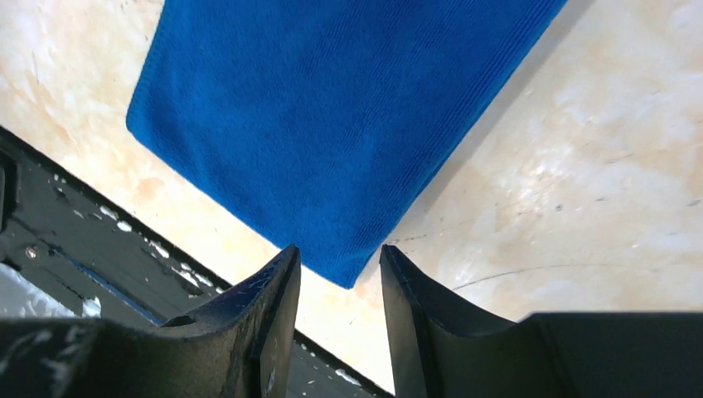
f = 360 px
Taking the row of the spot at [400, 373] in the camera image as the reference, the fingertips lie above it.
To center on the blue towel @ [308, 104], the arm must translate left.
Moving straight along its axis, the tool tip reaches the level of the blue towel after 6.8 cm.
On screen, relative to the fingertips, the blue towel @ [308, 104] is higher.
